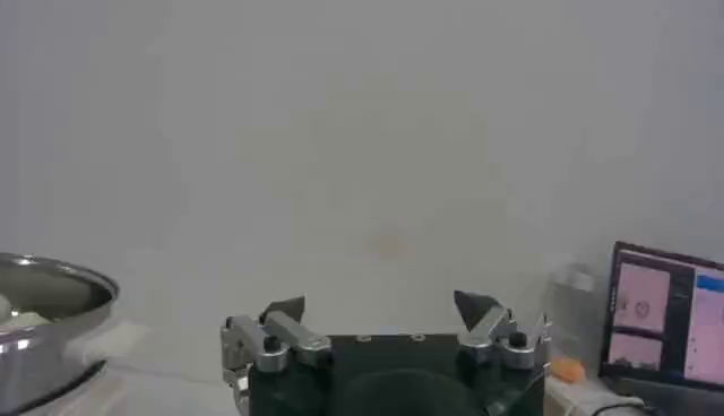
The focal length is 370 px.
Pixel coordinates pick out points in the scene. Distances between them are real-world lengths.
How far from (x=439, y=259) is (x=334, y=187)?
0.25m

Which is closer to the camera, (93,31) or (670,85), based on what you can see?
(93,31)

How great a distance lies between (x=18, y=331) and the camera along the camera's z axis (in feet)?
1.01

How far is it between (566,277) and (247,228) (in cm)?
62.5

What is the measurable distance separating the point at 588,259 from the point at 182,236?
797 mm

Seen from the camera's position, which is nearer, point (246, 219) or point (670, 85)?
point (246, 219)

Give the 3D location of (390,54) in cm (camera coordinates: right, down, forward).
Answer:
(5.0, -30.2, 70.2)

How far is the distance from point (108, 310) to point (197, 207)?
0.981 ft

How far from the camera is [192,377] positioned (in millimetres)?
674

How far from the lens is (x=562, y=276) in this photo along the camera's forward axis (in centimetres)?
73.3

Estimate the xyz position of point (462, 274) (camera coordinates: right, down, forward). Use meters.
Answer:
(0.191, 0.119, 0.725)

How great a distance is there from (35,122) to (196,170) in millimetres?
270

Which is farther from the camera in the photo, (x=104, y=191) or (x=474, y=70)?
(x=474, y=70)

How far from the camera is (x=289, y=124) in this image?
683 mm

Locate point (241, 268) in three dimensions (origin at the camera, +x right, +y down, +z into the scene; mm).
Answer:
(-228, 102, 683)

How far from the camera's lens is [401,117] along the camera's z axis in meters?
0.71

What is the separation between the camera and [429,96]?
71.2cm

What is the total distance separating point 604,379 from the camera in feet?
2.17

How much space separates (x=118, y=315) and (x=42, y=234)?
0.625 ft

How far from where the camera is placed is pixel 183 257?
67.2 cm

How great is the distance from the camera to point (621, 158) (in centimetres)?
75.6
